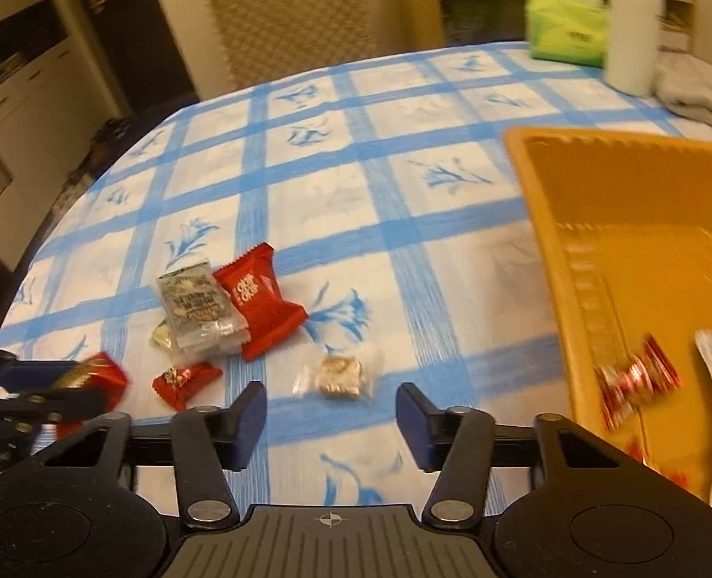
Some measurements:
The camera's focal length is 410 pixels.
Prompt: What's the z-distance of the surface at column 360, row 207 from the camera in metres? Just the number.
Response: 0.318

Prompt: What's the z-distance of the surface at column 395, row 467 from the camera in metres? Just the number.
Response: 0.189

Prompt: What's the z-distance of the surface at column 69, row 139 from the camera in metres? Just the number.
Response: 2.043

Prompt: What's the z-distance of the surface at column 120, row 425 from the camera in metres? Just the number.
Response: 0.077

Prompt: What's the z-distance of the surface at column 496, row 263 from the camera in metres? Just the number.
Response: 0.261

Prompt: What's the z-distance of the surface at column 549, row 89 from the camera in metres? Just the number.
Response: 0.410

